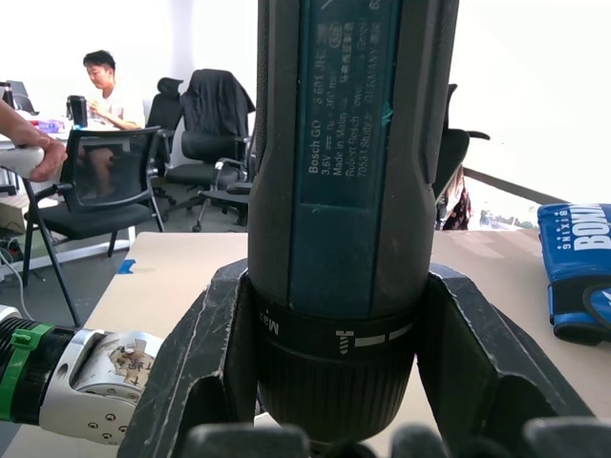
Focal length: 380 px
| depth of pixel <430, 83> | 6.1cm |
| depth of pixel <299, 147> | 6.3cm |
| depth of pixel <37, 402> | 20.4cm |
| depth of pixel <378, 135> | 6.0cm |
